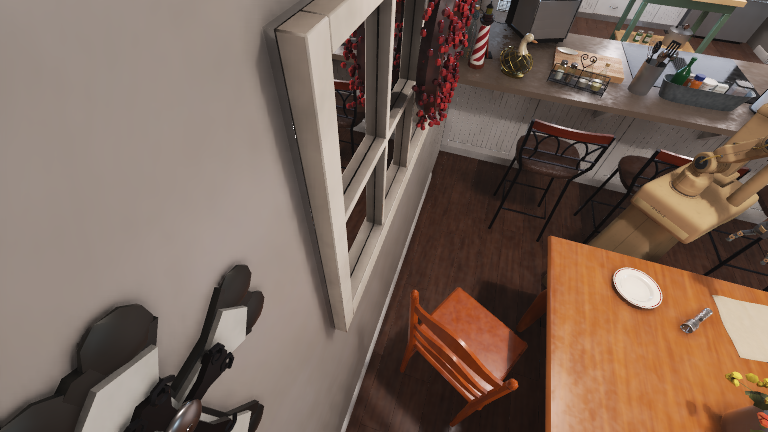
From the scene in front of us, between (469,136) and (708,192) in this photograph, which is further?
(469,136)

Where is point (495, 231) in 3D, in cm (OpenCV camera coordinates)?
(85.6, 11.9, 256.5)

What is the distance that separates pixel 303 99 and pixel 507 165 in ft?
9.755

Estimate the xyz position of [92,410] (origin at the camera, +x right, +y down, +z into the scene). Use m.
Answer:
(-0.196, 0.131, 0.225)

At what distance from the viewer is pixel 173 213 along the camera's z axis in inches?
10.46

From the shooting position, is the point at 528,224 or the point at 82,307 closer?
the point at 82,307

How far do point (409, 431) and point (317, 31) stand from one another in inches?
75.04

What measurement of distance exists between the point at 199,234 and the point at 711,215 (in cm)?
184.0

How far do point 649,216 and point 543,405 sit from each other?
1121 millimetres

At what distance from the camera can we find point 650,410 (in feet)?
3.718

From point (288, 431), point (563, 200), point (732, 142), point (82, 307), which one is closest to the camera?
point (82, 307)

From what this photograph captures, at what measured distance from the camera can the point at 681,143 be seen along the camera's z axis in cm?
242.8

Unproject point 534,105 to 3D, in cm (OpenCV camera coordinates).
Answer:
(115.0, -84.4, 255.3)

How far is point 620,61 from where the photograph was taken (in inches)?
92.98

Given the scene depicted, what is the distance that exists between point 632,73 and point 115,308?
9.945 ft

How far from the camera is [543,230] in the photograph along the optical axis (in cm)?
240.7

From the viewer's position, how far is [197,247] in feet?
0.994

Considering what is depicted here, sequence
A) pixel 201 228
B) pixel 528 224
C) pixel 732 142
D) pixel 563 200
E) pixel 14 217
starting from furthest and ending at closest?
pixel 563 200 → pixel 528 224 → pixel 732 142 → pixel 201 228 → pixel 14 217

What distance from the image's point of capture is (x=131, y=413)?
26.0 cm

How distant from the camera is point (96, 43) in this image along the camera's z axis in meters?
0.183

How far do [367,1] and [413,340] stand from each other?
136.2cm

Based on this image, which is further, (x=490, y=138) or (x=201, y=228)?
(x=490, y=138)

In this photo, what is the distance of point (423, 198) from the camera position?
2.662 meters
